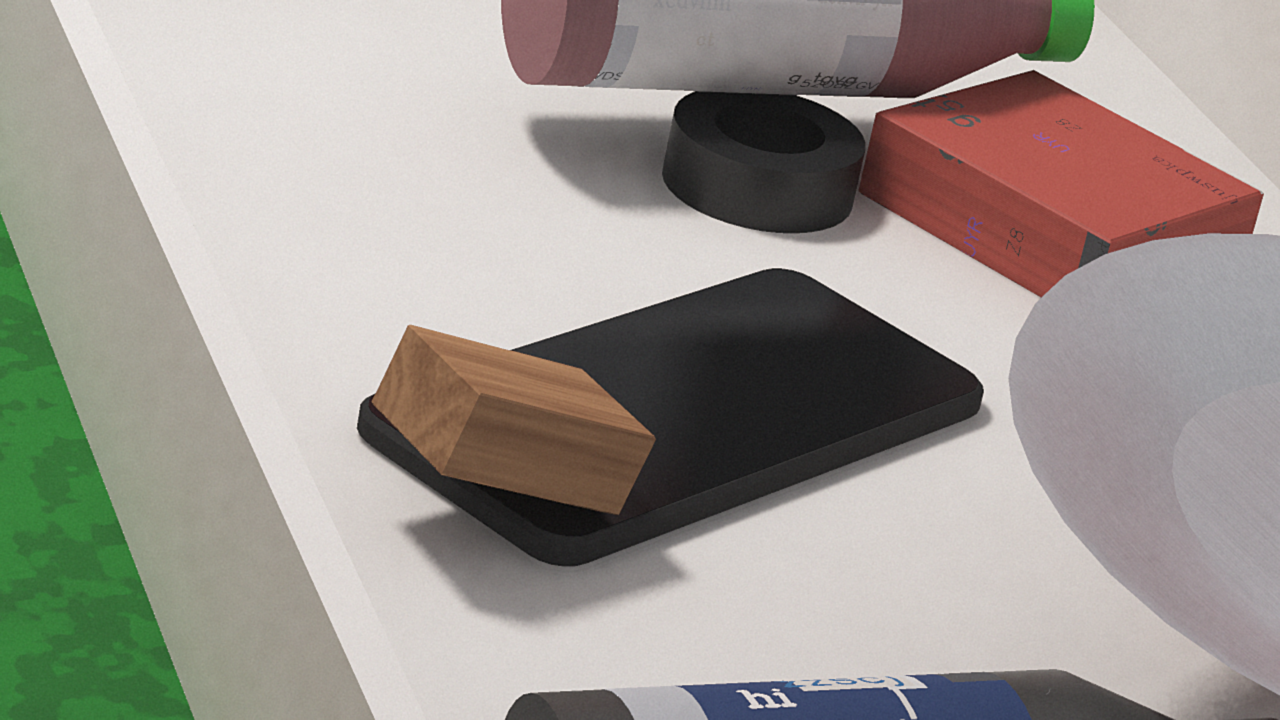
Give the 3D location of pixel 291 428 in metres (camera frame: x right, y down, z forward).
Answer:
(-0.084, 0.016, 0.887)

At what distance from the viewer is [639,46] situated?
3.340 feet

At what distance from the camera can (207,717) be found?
0.77m

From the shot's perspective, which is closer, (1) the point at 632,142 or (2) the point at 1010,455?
(2) the point at 1010,455

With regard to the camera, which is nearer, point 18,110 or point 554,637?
point 554,637

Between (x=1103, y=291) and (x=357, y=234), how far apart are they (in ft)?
0.76

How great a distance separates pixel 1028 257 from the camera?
3.347 feet

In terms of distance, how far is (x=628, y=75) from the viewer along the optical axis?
102.7 cm

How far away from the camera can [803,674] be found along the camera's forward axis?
0.83 m

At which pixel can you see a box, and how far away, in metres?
(1043, 179), 1.026 metres

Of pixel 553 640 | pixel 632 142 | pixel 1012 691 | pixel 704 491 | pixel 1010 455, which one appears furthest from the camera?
pixel 632 142

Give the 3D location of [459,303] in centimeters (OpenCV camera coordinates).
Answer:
(-4.7, -1.5, 95.9)

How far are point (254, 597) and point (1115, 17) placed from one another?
554 mm

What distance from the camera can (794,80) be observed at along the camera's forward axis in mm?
1045

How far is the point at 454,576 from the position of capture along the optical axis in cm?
84.1

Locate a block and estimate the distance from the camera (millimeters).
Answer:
[512,420], 829 millimeters

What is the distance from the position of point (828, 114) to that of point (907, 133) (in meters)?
0.03

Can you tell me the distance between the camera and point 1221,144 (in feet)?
3.73

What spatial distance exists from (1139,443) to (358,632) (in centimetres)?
20.8
